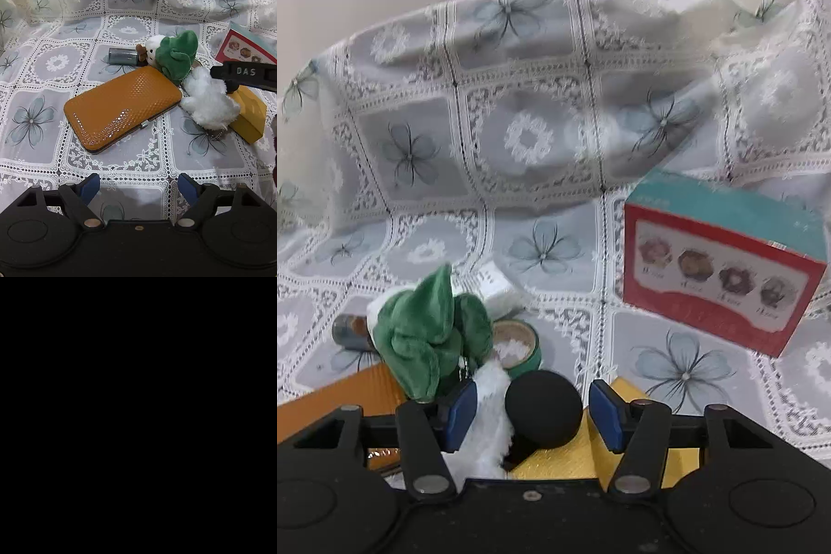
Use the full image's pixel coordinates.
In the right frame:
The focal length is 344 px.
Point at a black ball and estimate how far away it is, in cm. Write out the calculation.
Pixel: (544, 409)
Endpoints: (508, 388), (578, 426)
Span in the image = sqrt((578 - 508)^2 + (426 - 388)^2) = 80 px
Actual span ≈ 3.7 cm
Depth = focal length * actual span / span in the image = 344 * 3.7 / 80 = 15.9 cm
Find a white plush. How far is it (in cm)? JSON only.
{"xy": [489, 400], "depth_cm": 16.2}
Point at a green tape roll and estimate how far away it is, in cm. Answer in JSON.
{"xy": [517, 347], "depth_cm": 23.1}
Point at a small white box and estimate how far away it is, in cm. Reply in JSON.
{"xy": [496, 287], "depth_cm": 25.6}
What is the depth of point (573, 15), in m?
0.208
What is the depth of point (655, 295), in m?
0.246
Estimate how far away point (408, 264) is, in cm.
33.7
